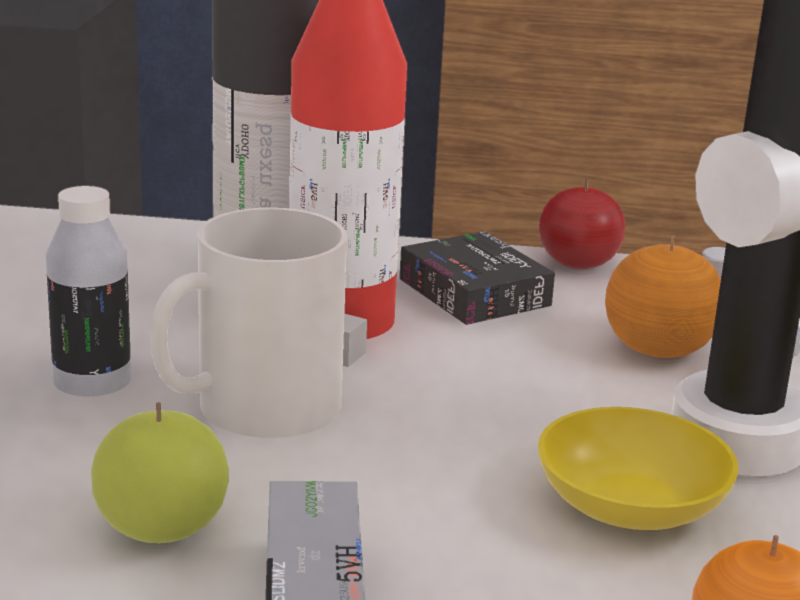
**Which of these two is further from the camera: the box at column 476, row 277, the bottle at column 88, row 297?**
The box.

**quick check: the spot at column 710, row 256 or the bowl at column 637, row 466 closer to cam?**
The bowl at column 637, row 466.

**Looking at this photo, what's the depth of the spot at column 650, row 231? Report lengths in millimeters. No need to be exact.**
2899 mm.

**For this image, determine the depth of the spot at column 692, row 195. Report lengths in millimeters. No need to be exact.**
2861 mm.

